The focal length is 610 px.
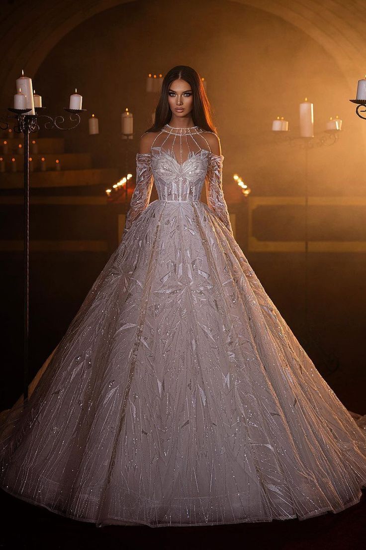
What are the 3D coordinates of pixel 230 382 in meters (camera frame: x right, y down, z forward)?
(0.17, 0.39, 2.22)

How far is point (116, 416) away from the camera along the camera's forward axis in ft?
7.04

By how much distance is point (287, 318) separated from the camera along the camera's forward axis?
5.60 metres

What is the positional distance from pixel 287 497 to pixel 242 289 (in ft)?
2.64

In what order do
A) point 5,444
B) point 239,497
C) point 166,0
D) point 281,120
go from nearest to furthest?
point 239,497 → point 5,444 → point 281,120 → point 166,0

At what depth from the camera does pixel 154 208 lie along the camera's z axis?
2.63m

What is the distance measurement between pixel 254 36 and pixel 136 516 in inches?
234

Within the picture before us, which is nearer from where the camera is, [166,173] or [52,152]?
[166,173]

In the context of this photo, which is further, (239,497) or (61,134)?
(61,134)

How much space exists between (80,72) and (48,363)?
16.8ft

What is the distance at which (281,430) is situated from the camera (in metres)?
2.19

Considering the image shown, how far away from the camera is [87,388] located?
233 centimetres

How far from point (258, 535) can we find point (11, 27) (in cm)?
527

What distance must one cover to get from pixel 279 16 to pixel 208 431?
5.69m

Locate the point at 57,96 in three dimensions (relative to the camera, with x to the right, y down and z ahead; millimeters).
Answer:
(-1418, -2013, 6926)

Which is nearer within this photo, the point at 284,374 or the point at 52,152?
the point at 284,374

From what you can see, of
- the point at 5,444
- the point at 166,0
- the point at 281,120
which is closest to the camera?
the point at 5,444

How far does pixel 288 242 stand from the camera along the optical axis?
7102mm

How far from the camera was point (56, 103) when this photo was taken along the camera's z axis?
6.94m

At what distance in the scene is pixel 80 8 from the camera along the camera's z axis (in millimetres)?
6266

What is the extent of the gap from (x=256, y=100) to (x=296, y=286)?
2186mm

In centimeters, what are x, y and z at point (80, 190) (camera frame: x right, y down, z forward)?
(-122, -100, 730)

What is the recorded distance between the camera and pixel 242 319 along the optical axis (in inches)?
93.4
